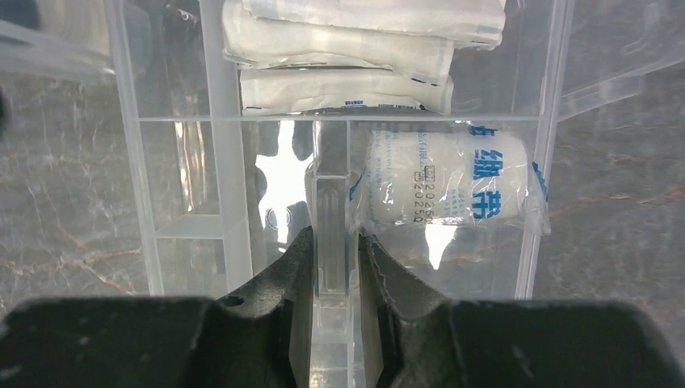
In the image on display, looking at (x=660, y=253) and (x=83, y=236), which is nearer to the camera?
(x=83, y=236)

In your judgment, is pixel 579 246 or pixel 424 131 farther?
pixel 579 246

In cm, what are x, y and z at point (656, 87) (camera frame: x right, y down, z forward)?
(20.8, -7.1, 22.8)

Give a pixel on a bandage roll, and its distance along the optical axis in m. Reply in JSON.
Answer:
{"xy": [447, 189], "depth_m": 0.125}

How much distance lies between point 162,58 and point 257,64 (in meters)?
0.097

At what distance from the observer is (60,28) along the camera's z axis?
0.600 ft

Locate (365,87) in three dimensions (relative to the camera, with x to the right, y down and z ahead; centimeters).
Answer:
(0.9, -4.1, 13.2)

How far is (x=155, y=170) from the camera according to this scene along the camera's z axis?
205mm

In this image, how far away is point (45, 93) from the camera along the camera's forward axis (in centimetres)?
18.8

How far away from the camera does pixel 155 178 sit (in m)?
0.206

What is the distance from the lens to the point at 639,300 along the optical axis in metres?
0.261

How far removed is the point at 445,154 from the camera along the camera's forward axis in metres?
0.123

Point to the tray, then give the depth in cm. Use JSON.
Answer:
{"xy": [229, 179], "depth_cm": 21.5}

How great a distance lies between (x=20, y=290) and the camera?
0.681ft

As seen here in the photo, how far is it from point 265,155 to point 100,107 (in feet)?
0.307

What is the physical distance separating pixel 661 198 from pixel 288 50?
279 mm

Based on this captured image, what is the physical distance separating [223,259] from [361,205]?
125 mm

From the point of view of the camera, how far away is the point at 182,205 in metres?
0.214

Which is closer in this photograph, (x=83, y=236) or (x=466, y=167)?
(x=466, y=167)
